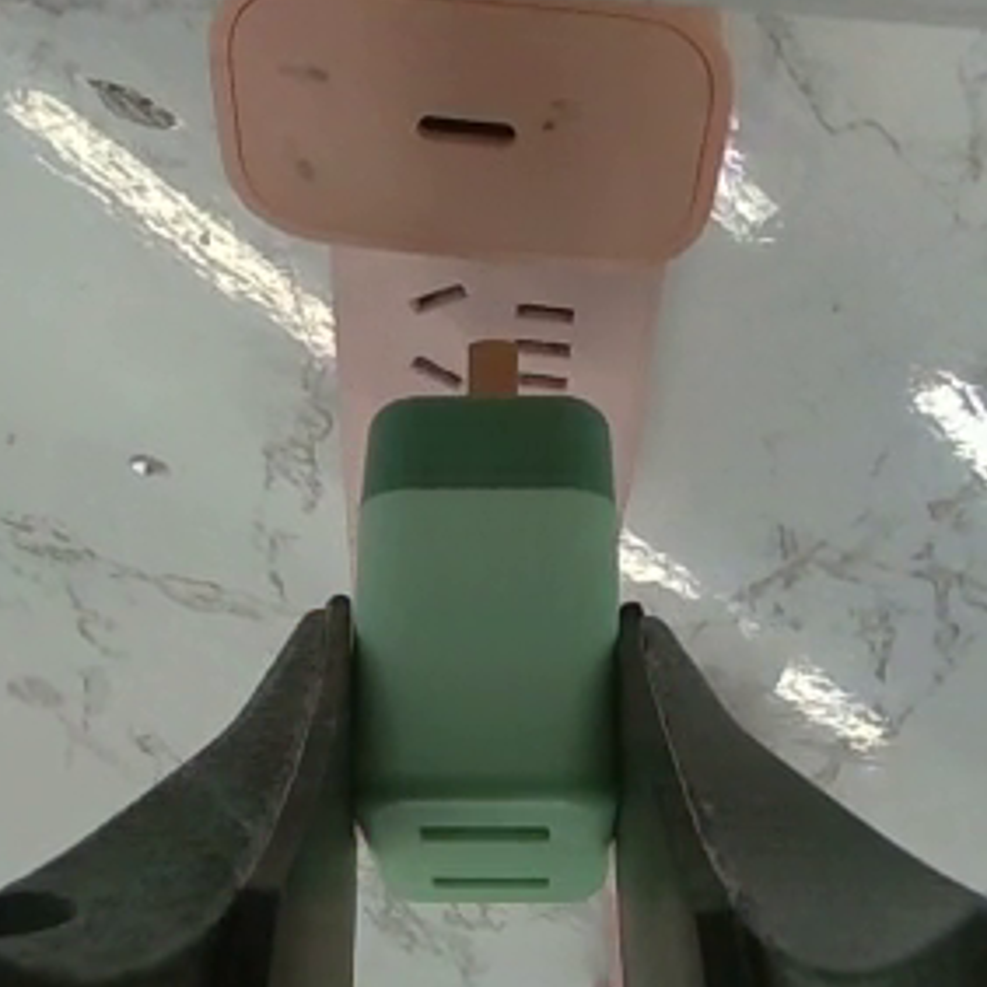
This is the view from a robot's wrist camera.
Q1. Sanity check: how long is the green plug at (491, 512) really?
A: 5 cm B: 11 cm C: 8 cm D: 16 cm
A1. A

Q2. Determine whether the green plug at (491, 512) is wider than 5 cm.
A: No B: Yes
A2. A

